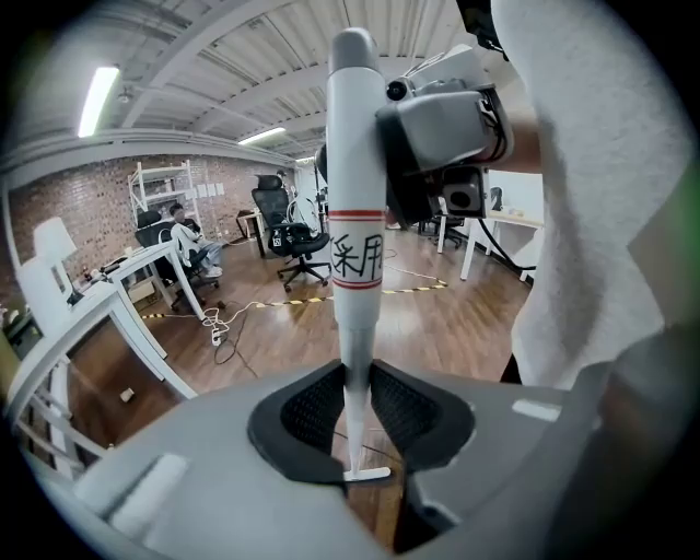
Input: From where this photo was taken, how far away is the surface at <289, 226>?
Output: 1.438 m.
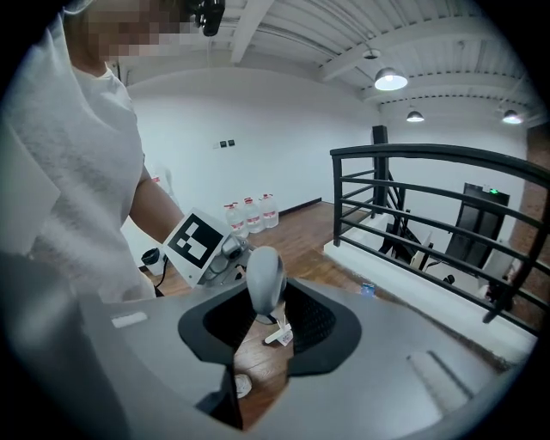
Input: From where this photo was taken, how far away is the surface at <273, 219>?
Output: 2.150 m.
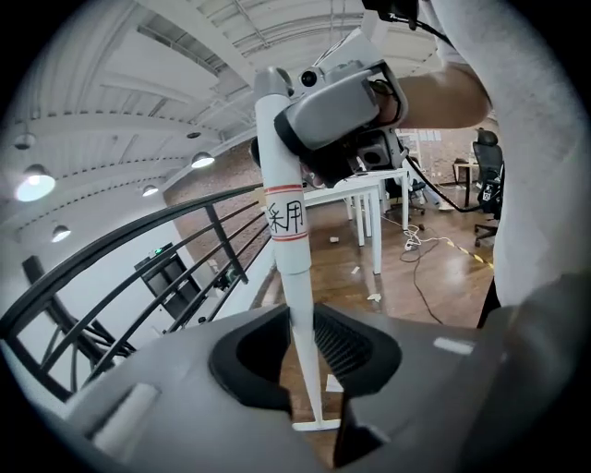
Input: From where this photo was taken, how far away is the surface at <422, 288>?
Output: 0.819 m.
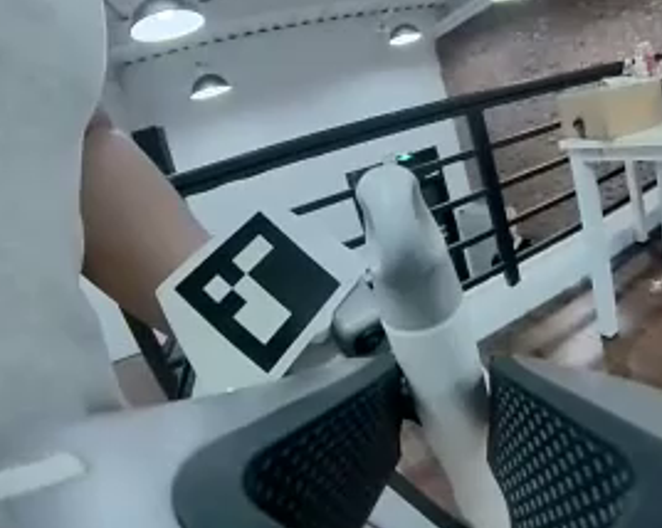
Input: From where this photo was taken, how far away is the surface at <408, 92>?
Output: 6.640 m.
